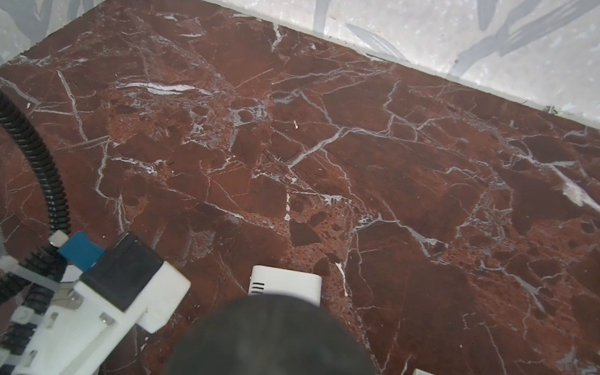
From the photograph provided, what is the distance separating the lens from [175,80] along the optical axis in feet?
1.170

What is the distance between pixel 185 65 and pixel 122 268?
31.2cm

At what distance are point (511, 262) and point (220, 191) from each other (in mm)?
264

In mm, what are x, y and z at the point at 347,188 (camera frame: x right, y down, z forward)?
(45, 2, 285)

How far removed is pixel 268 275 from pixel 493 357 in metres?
0.173

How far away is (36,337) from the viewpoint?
0.376 ft

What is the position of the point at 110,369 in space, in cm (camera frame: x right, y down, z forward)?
(-13.7, 12.3, 18.7)

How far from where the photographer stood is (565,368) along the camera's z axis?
21.5 cm

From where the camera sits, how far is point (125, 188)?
268 millimetres

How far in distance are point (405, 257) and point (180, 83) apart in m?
0.317

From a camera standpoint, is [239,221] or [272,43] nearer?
[239,221]

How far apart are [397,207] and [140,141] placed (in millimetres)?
276

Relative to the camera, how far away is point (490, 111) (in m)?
0.356

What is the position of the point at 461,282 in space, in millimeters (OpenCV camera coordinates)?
(131, 74, 243)

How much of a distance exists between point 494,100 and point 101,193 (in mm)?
448

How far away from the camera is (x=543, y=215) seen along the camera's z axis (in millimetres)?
284

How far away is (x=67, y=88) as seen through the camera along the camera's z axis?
1.111 feet

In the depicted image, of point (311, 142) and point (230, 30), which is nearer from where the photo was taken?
point (311, 142)

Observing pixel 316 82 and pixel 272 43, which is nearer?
pixel 316 82

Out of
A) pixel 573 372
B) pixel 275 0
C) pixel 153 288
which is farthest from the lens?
pixel 275 0

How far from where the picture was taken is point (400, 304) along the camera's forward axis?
230mm

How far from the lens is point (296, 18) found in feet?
1.511

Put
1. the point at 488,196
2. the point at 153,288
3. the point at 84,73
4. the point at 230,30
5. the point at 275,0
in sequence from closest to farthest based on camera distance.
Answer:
the point at 153,288 → the point at 488,196 → the point at 84,73 → the point at 230,30 → the point at 275,0
